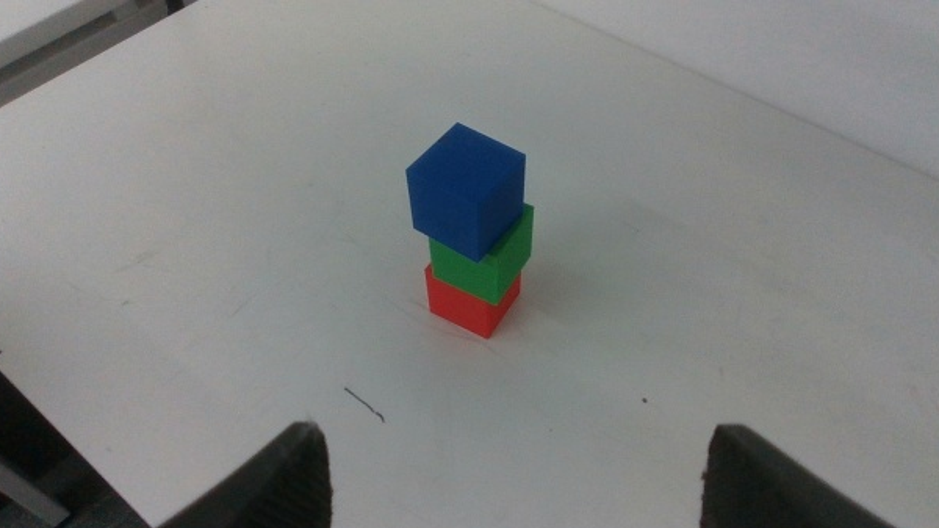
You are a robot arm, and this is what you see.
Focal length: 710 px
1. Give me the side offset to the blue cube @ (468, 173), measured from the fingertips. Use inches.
0.5 inches to the left
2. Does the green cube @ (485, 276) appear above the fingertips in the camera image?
yes
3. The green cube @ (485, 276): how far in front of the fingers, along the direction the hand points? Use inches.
12.7 inches
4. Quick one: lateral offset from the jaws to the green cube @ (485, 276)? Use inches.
0.1 inches to the left
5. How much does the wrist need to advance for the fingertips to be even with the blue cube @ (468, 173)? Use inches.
11.8 inches
